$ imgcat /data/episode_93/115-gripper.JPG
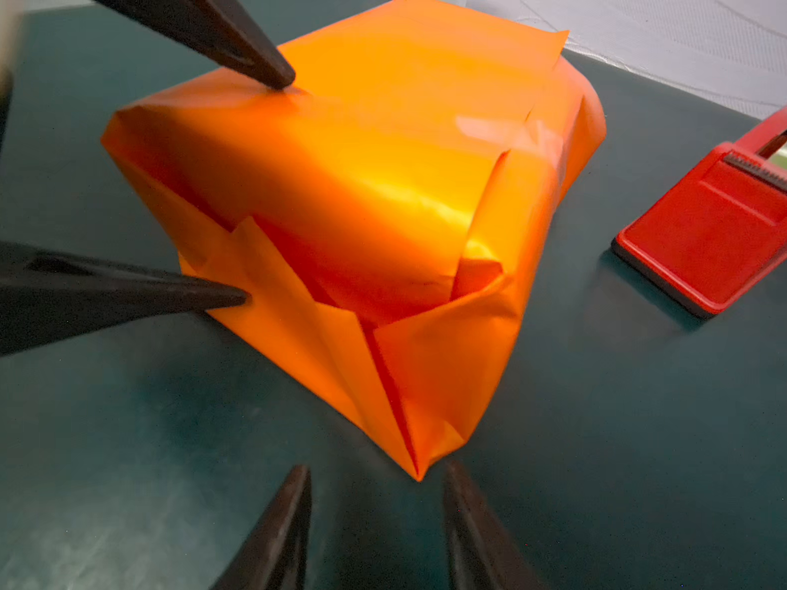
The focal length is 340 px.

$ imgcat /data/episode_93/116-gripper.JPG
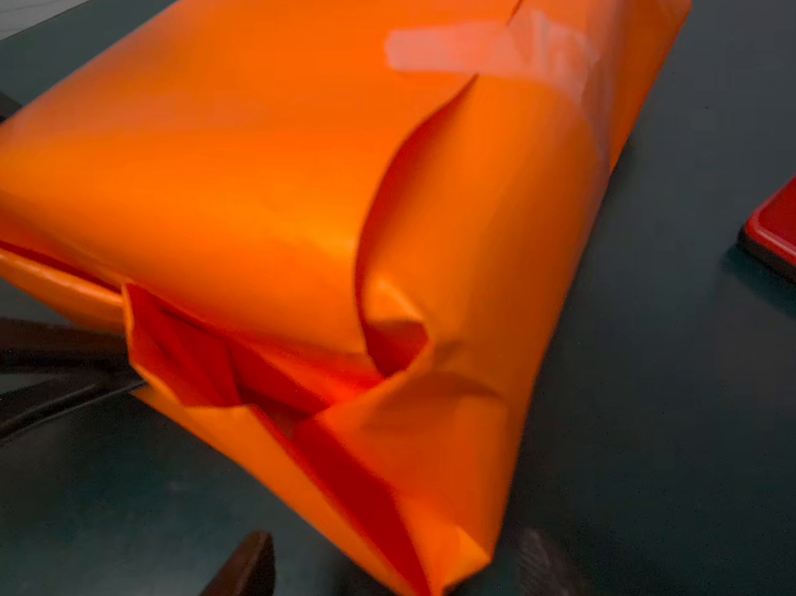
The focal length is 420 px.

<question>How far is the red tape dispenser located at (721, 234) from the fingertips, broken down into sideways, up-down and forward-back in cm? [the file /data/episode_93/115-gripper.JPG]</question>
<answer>right by 17.2 cm; up by 3.6 cm; forward by 9.3 cm</answer>
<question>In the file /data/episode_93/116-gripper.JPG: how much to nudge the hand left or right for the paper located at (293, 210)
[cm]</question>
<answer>left by 1.4 cm</answer>
